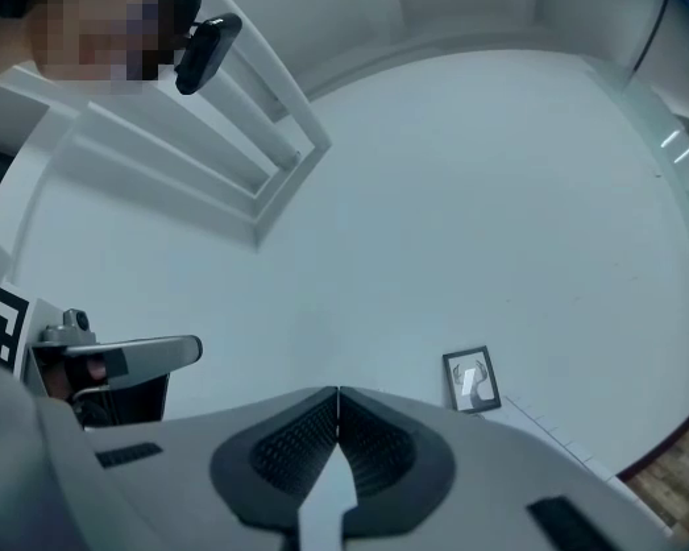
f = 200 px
Which of the spot at 344,198 and the spot at 460,193 is at the greater distance from the camera?
The spot at 344,198

How much distance separates the camera from the spot at 434,280 (inches)? No need to be exact.
Roughly 25 inches

Camera-to-spot at 303,117 range (inches)? No need to be exact.
Roughly 29 inches

How far is the spot at 378,375 from me, looking through this camera (inches)? No need to be exact.
Roughly 25 inches

